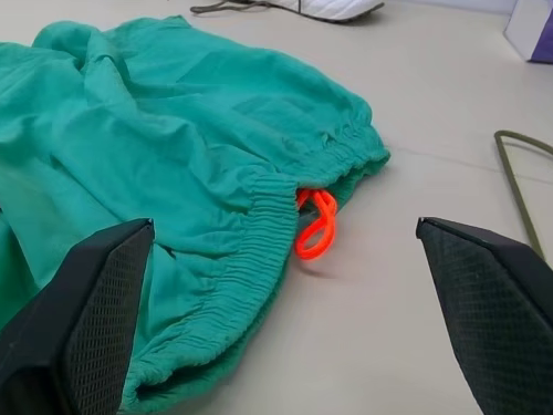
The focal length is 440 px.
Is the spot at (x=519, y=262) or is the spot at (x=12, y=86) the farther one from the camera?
the spot at (x=12, y=86)
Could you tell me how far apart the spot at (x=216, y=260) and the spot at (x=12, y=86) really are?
approximately 8.2 inches
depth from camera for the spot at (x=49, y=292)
approximately 2.5 inches
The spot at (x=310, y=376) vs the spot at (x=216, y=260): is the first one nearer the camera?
yes
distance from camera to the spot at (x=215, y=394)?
approximately 6.4 inches
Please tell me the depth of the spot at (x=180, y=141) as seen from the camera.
approximately 9.6 inches
